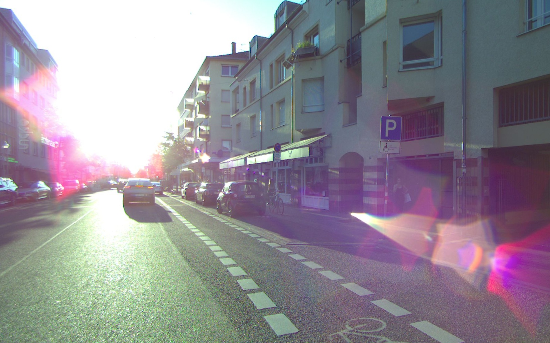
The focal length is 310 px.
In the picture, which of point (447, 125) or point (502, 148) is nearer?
point (502, 148)

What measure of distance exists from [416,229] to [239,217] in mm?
6648

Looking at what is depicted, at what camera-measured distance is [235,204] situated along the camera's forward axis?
13296 millimetres

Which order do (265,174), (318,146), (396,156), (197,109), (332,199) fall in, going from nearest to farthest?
(396,156)
(332,199)
(318,146)
(265,174)
(197,109)

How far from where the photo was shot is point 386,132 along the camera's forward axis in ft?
26.2

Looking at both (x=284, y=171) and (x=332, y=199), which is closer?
(x=332, y=199)

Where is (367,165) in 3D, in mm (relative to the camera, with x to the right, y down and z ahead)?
(3726, -240, 12337)

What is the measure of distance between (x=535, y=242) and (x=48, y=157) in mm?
53776

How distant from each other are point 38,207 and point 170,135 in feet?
74.5

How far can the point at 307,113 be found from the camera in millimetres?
15737

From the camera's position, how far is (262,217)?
12192 millimetres

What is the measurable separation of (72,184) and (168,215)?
32.2 meters

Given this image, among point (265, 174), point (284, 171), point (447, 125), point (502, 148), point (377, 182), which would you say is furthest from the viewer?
point (265, 174)

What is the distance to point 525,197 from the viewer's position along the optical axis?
12.0 metres

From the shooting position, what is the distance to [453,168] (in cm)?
890

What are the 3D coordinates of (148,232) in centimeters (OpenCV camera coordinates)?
(-361, 167, 876)

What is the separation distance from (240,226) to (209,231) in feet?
4.22

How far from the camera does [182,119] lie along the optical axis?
61.3m

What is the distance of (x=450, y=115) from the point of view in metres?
9.06

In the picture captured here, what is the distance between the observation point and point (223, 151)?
39240mm

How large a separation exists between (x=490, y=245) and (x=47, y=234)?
10988mm

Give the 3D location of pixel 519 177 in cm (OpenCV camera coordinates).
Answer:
(784, 20, 978)

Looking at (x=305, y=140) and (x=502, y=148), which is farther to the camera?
(x=305, y=140)
